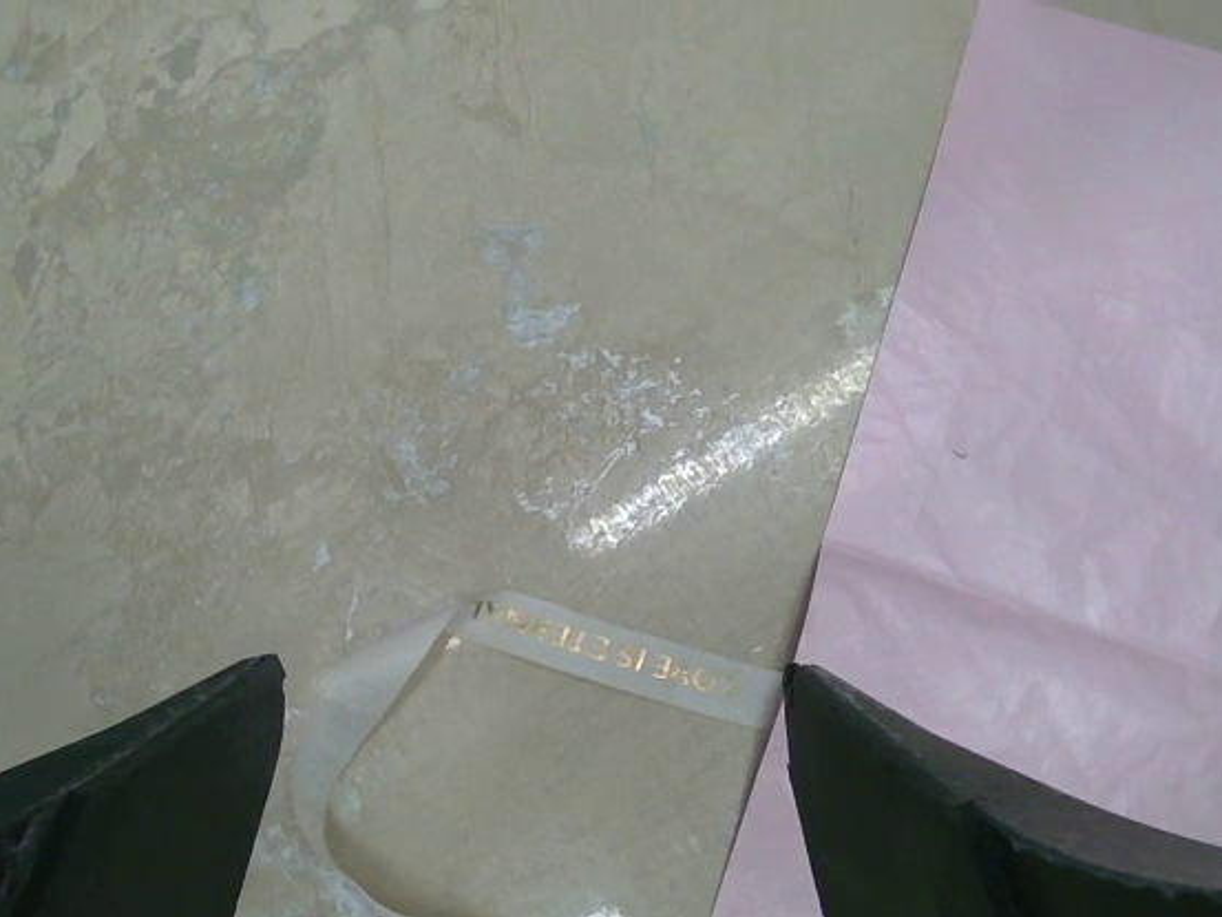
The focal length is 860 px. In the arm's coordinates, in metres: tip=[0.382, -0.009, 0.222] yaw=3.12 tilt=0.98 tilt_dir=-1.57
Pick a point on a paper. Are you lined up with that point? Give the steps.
Paper: at (1041, 584)
Going straight down, the gripper lands at: (563, 667)
Offset right in the image ≈ 0.202 m
Offset up in the image ≈ 0.035 m
Image right, in the arm's axes = (cos(yaw), sin(yaw)) = (cos(3.12), sin(3.12)) = (-1.000, 0.022)
Image up, in the arm's axes = (-sin(yaw), cos(yaw)) = (-0.022, -1.000)
Move = offset right × image right + offset up × image up = 0.202 × (-1.000, 0.022) + 0.035 × (-0.022, -1.000) = (-0.203, -0.031) m
Goal = tip + move = (0.382, -0.009) + (-0.203, -0.031) = (0.179, -0.040) m
Distance to move = √((-0.203)² + (-0.031)²) = 0.205 m
Lined up (within 0.02 m)? 0.205 ≥ 0.02, so no
